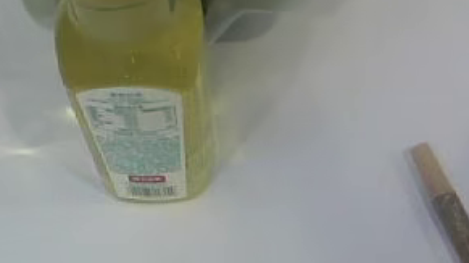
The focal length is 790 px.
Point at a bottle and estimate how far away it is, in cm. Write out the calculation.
Position in the image: (129, 20)
Edge pixels: (54, 34), (202, 21)
Size in pixels = √((202 - 54)² + (34 - 21)²) = 149 px
Real size ≈ 6.0 cm
Distance = focal length × real size / size in pixels = 790 × 6.0 / 149 = 31.8 cm
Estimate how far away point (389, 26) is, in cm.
48.5
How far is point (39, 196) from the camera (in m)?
0.434
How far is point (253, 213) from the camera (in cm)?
43.1
